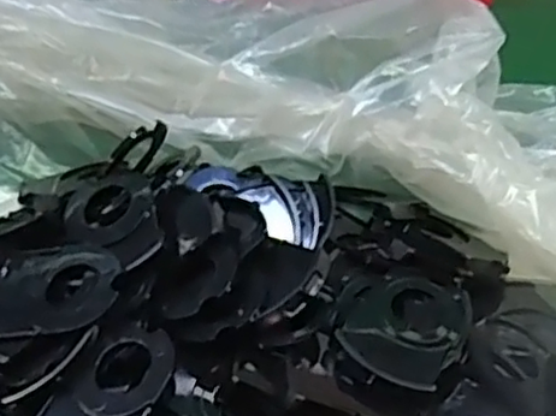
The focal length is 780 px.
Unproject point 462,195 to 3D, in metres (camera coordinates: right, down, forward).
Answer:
(0.112, -0.008, 0.469)

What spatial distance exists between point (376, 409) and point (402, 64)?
0.224 m

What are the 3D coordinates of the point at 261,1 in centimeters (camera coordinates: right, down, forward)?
(-1.2, -15.2, 58.0)

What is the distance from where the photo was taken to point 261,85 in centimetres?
49.7

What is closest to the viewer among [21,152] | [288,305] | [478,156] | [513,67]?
[288,305]

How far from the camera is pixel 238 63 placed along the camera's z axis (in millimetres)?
495

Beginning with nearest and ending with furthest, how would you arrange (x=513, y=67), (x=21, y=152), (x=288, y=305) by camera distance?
(x=288, y=305) < (x=21, y=152) < (x=513, y=67)

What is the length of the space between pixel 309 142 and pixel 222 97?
6.4 cm

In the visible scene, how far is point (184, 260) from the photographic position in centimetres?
43.1

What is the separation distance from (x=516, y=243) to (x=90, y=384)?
0.254 meters

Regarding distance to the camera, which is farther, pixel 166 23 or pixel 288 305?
pixel 166 23

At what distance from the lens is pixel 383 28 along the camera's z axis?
0.521m

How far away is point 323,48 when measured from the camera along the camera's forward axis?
513mm

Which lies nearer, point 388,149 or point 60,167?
point 388,149

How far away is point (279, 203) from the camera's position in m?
0.477

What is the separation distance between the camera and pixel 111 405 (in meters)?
0.394

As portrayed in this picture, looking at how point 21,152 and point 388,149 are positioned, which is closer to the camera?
point 388,149

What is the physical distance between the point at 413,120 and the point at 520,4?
1.445ft

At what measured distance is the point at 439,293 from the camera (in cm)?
43.6

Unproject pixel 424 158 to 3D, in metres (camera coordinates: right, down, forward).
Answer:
(0.090, -0.031, 0.478)

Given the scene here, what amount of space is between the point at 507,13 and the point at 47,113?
0.523 metres

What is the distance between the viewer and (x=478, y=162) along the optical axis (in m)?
0.470

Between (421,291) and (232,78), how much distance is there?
7.05 inches
